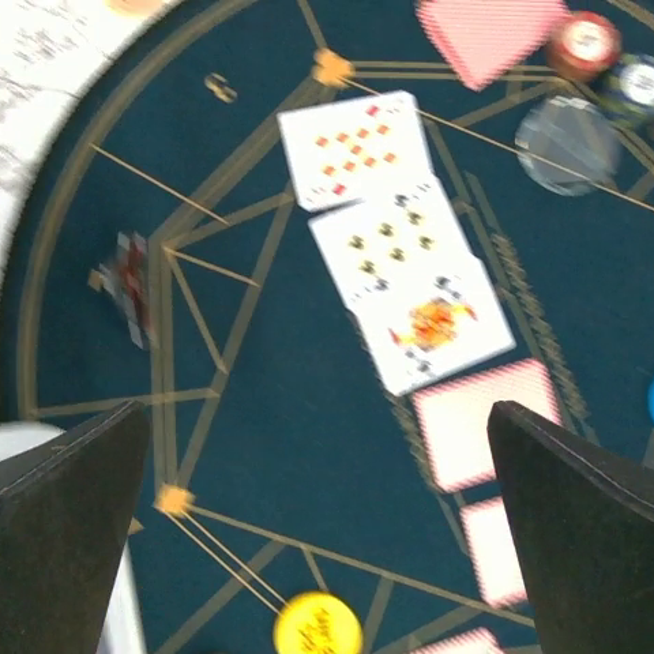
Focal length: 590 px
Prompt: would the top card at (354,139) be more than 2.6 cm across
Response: yep

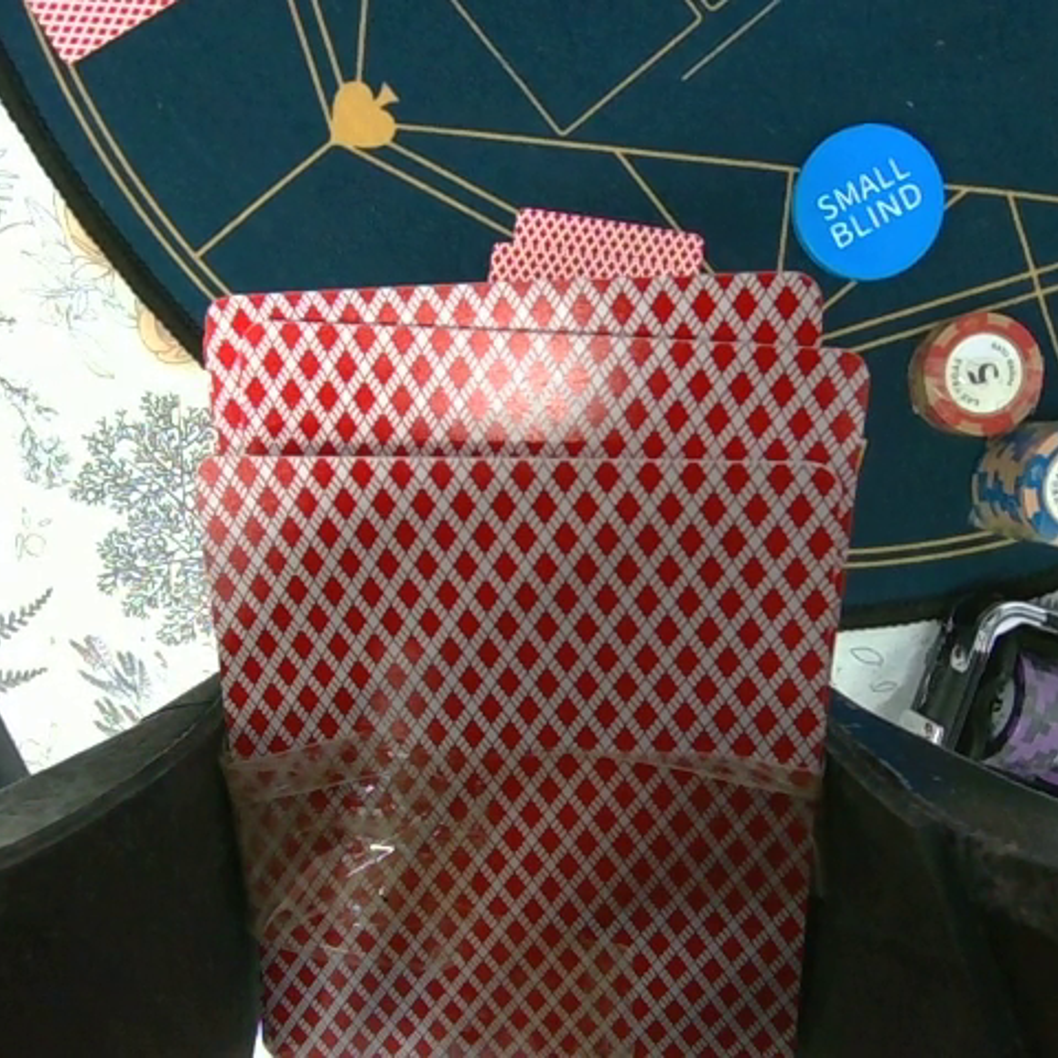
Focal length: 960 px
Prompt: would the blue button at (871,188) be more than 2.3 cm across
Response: yep

